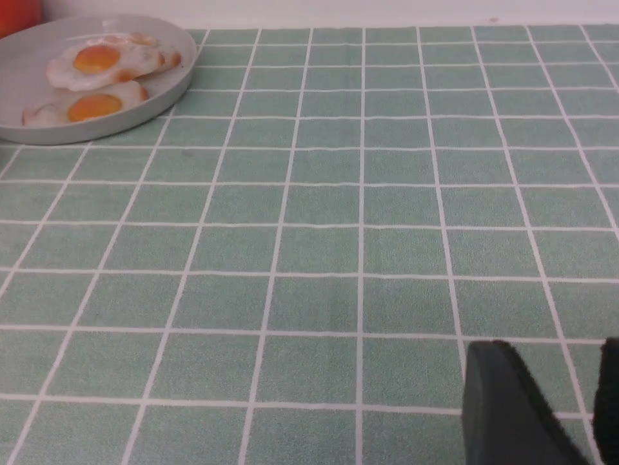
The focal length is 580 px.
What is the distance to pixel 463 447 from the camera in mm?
242

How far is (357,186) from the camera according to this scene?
14.92 inches

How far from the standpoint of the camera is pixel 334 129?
43.2 centimetres

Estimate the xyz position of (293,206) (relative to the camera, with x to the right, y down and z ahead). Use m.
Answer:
(-0.010, -0.016, 0.368)

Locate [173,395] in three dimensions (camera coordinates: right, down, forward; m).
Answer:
(-0.062, 0.075, 0.270)

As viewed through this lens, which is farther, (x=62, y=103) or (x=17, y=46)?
(x=17, y=46)

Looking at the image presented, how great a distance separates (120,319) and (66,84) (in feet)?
0.825

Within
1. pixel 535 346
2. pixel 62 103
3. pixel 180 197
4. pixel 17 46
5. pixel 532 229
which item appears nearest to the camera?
pixel 535 346

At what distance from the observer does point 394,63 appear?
504 mm

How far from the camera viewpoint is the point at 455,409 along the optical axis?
256 millimetres

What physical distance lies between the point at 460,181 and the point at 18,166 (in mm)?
304

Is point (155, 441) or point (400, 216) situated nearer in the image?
point (155, 441)

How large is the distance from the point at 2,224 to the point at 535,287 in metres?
0.318

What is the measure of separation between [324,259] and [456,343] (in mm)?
88

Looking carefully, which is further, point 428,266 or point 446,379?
point 428,266

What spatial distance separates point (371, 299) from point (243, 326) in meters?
0.068

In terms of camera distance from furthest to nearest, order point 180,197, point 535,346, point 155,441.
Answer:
point 180,197, point 535,346, point 155,441

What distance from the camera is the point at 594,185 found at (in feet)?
1.198

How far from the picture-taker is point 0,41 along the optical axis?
19.95 inches

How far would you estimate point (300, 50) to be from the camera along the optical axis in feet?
1.740

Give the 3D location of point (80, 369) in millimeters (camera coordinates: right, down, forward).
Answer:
(-110, 66, 284)

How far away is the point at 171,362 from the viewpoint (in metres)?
0.284

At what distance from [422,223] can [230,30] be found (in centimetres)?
32.6
